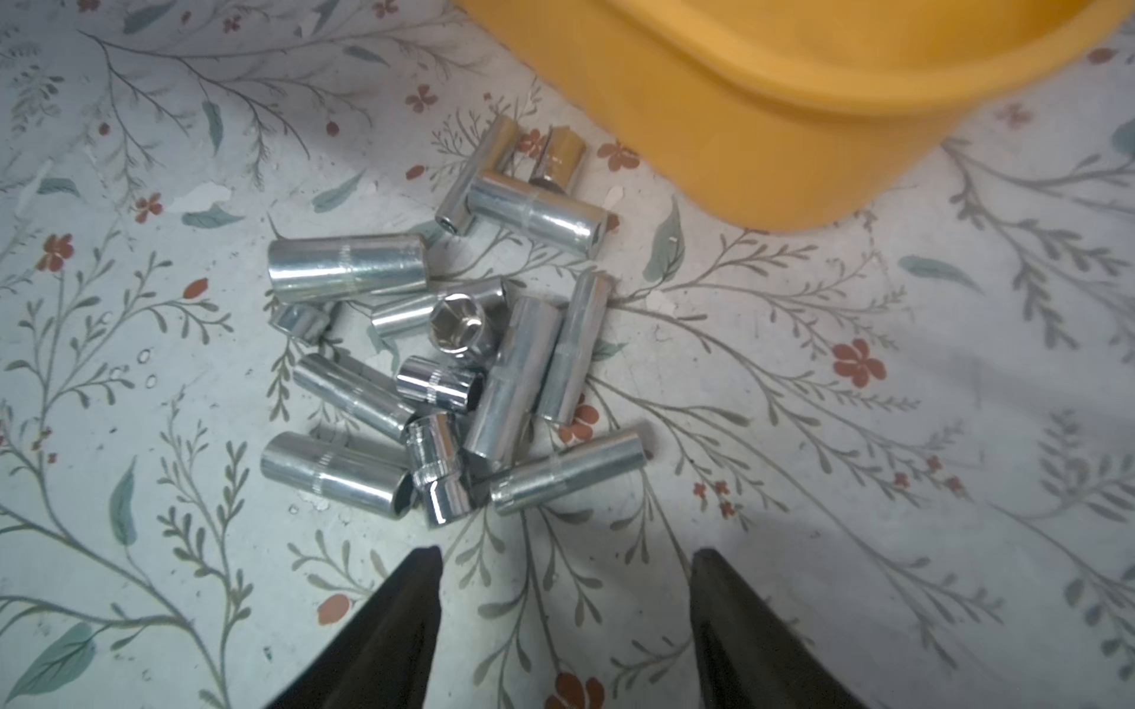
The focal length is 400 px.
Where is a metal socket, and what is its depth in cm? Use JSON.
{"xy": [441, 367], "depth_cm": 13.1}
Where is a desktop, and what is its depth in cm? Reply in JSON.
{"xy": [891, 521], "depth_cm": 11.1}
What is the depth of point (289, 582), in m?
0.13
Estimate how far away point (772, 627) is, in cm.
6.9
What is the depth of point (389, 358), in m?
0.15
